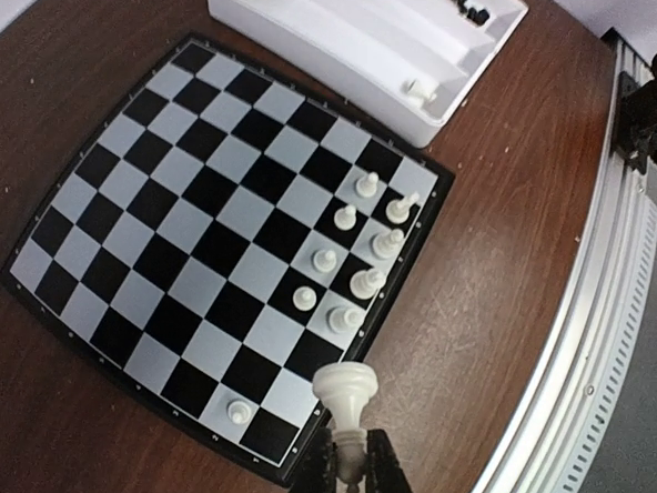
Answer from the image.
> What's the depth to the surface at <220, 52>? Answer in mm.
298 millimetres
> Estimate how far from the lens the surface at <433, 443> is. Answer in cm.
25.9 centimetres
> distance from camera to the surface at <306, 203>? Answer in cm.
27.3 centimetres
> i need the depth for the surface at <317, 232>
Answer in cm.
26.9 centimetres
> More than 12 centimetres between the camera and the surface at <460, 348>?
Yep
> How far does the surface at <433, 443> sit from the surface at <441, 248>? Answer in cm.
16.0 centimetres
